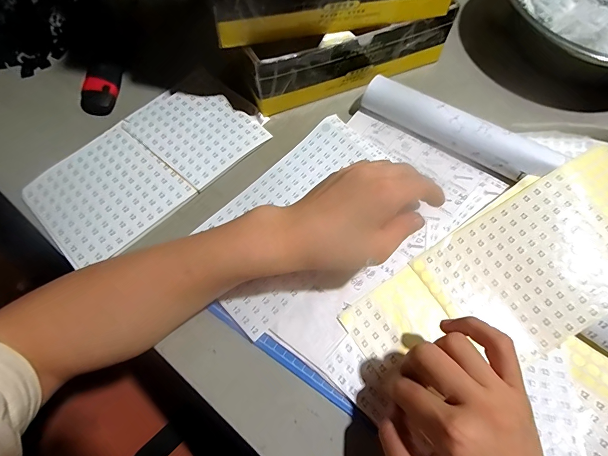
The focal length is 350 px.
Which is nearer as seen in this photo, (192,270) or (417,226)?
(192,270)

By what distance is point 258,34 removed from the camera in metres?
0.348

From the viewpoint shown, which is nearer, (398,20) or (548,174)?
(548,174)

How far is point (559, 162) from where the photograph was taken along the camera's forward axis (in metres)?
0.337

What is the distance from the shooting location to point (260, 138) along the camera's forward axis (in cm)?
39.0

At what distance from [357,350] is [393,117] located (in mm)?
252

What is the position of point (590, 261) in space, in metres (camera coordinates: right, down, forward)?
(0.251, 0.029, 0.306)

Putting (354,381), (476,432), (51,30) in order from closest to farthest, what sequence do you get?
(476,432), (354,381), (51,30)

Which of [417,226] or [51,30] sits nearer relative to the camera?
[417,226]

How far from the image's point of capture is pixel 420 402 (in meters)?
0.220

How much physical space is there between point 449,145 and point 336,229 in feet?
0.634

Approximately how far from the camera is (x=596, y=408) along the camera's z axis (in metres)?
0.278

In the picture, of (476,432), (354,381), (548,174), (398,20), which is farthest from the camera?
(398,20)

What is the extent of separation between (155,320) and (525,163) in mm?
367

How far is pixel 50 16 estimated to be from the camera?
43.6 centimetres

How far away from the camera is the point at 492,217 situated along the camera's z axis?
13.13 inches

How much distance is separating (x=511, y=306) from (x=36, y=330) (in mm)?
380

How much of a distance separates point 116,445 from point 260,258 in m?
0.359

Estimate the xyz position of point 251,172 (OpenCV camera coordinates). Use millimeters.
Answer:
(-58, -62, 391)

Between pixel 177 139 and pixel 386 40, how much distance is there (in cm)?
25.3

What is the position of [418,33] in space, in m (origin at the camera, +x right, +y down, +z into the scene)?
(0.128, -0.218, 0.393)

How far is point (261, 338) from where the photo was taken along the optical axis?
0.302m

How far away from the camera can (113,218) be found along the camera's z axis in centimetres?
34.3
